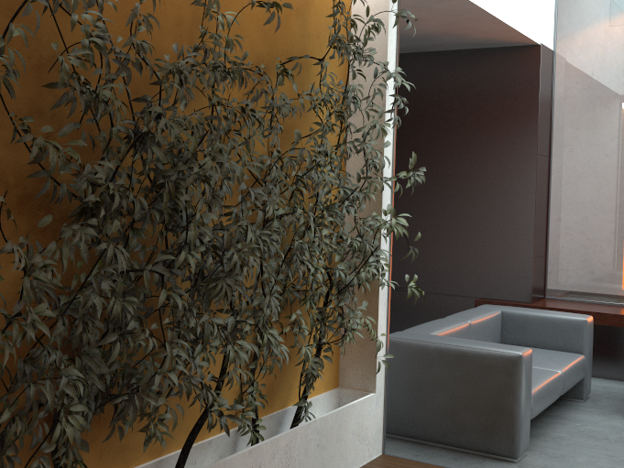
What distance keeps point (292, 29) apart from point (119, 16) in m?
1.29

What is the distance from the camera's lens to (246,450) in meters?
3.72

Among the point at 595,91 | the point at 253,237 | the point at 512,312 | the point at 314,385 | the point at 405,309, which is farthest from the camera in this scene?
the point at 405,309

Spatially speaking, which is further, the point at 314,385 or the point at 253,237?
the point at 314,385

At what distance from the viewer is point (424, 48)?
7.81 metres

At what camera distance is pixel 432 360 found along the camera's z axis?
512 cm

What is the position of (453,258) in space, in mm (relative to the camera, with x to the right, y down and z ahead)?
(1374, 239, 7925)

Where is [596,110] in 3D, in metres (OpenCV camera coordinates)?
(2.70, -1.17, 7.65)

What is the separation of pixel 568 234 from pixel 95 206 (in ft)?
19.3

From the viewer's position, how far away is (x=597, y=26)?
25.0 ft

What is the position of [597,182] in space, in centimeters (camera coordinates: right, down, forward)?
(270, -49, 766)

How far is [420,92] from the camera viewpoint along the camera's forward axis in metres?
8.05

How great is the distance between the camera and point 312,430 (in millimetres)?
4213

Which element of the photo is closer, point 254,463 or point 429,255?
point 254,463

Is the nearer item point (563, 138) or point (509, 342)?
point (509, 342)

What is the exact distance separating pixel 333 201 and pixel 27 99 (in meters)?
1.86

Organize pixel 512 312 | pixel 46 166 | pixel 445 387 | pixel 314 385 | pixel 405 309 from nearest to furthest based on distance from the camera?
1. pixel 46 166
2. pixel 314 385
3. pixel 445 387
4. pixel 512 312
5. pixel 405 309

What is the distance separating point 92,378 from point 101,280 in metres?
0.50

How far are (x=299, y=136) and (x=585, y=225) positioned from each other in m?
5.01

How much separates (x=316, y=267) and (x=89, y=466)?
1.49 meters

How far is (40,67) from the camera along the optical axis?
2890mm

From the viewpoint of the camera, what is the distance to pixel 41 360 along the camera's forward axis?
2560 millimetres

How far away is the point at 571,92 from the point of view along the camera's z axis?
7761 mm
